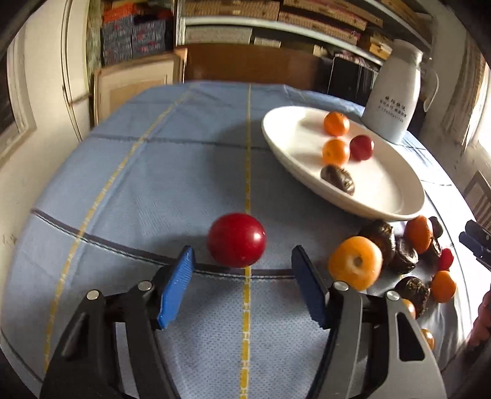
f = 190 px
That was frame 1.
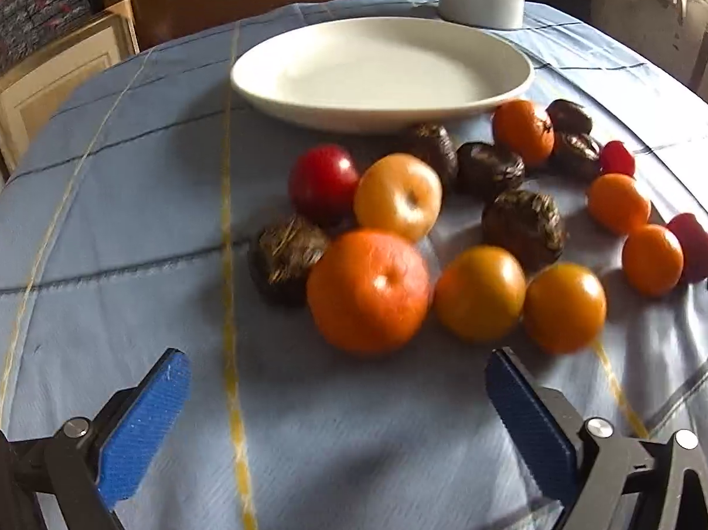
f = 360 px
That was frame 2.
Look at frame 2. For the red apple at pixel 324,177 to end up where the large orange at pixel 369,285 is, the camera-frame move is 2 cm to the right, 5 cm down and 5 cm back.
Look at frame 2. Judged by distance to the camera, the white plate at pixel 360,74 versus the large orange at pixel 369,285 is farther.
